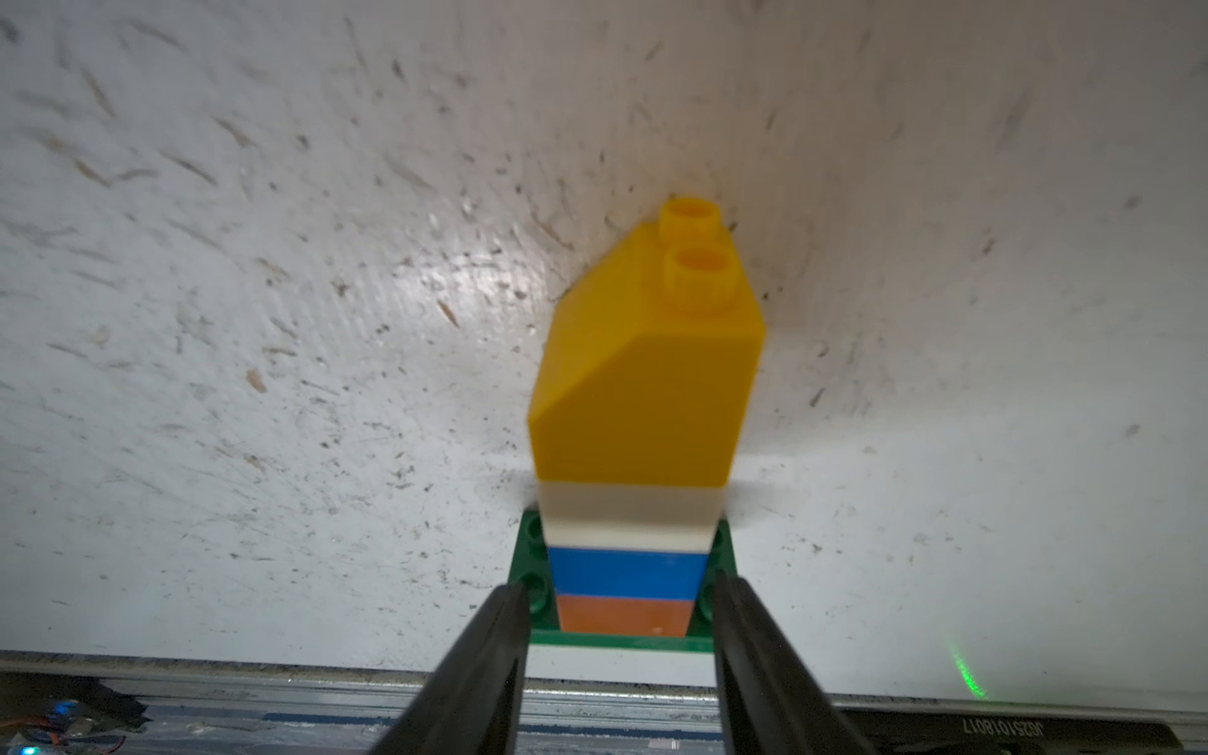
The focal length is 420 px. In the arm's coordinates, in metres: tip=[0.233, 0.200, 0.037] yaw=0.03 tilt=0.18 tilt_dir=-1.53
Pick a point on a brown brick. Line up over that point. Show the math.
Brown brick: pixel (625, 614)
Spot straight below the gripper: (615, 586)
Offset right in the picture ≈ 0.003 m
Offset up in the picture ≈ -0.012 m
Picture right, in the arm's axes = (cos(yaw), sin(yaw)) = (cos(0.03), sin(0.03)) = (1.000, 0.030)
Picture up, in the arm's axes = (-sin(yaw), cos(yaw)) = (-0.030, 1.000)
Move = offset right × picture right + offset up × picture up = 0.003 × (1.000, 0.030) + (-0.012) × (-0.030, 1.000) = (0.003, -0.012) m
Goal = tip + move = (0.233, 0.200) + (0.003, -0.012) = (0.236, 0.188) m
Distance to move = √(0.003² + (-0.012)²) = 0.012 m
Lined up to begin with (within 0.02 m)? 0.012 < 0.02, so yes
